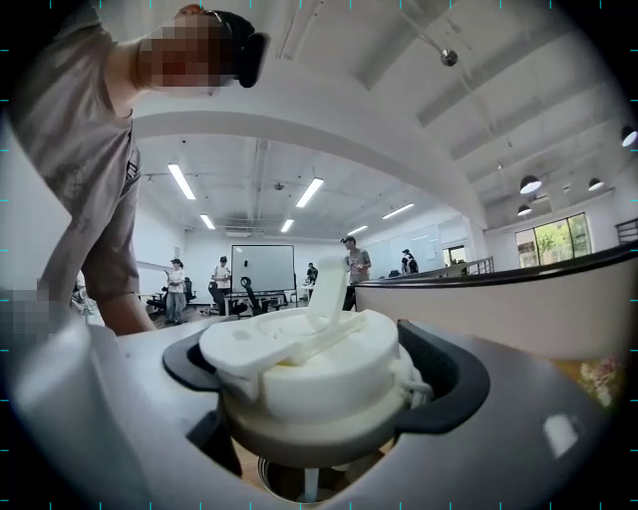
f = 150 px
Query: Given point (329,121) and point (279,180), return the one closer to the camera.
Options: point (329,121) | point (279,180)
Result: point (329,121)
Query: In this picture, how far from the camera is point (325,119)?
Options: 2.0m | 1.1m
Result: 1.1m
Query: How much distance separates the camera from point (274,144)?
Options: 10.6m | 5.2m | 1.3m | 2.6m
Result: 2.6m
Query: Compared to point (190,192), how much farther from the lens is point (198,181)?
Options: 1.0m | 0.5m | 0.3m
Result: 0.5m
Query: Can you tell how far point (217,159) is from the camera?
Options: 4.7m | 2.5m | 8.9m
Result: 2.5m
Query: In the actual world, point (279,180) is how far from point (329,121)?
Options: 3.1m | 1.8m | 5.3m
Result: 3.1m
